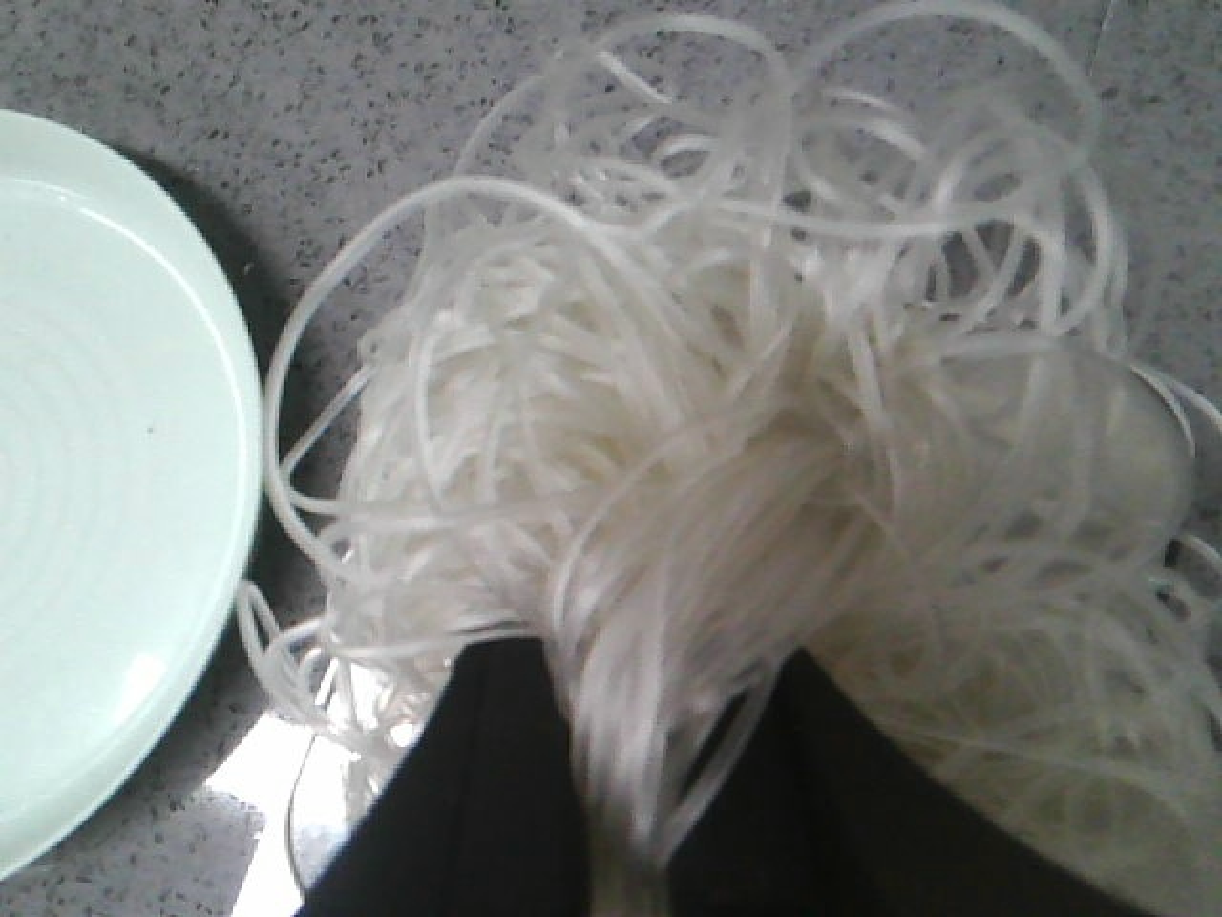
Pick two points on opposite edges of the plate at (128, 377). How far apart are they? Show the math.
Actual size ≈ 13.1 cm
Edge pixels: (129, 165), (129, 774)
Size in the image = 774 - 165 = 609 px
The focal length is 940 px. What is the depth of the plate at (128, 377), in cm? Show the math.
Depth = focal length · actual size / size in the image = 940 · 13.1 / 609 = 20.2 cm
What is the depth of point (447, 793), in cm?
7.8
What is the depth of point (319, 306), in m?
0.23
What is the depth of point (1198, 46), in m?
0.23
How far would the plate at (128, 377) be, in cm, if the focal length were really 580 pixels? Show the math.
Depth = focal length · actual size / size in the image = 580 · 13.1 / 609 = 12.5 cm
